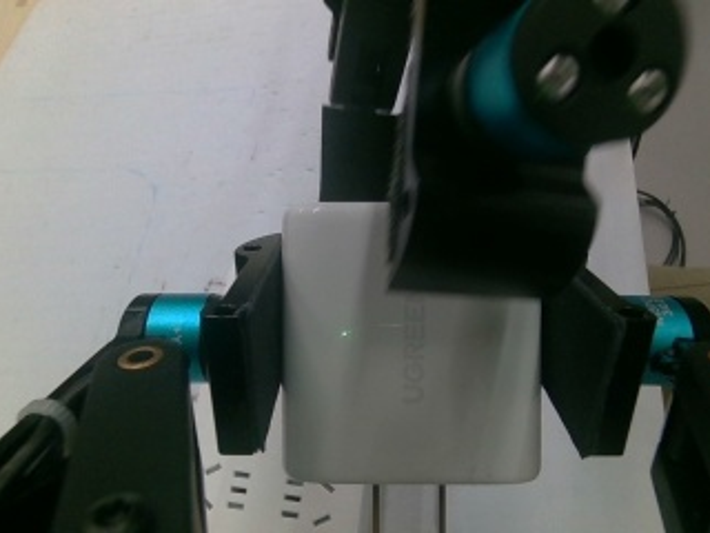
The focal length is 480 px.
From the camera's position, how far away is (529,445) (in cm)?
8.9

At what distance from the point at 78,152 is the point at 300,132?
0.173m

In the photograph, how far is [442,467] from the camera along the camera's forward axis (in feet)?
0.291

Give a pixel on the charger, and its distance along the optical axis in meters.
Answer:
[409, 343], 0.090 meters

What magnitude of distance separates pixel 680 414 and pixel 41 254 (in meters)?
0.367

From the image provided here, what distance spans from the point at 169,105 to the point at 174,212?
0.323 ft

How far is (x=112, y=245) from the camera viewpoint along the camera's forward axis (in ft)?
1.048

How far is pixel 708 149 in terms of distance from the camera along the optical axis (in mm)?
919

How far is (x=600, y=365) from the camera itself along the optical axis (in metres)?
0.078

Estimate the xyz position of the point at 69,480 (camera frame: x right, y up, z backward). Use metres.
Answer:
(-0.031, -0.023, -0.053)

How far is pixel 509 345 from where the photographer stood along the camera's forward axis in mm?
89

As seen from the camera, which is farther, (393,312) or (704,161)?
(704,161)

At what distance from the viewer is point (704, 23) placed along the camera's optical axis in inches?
41.41

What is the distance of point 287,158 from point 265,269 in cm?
24.6

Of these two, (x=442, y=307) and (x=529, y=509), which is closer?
(x=442, y=307)

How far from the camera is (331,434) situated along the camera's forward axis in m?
0.090

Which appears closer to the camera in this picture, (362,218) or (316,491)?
(362,218)

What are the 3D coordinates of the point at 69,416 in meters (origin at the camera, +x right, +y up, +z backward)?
(-0.042, -0.022, -0.071)
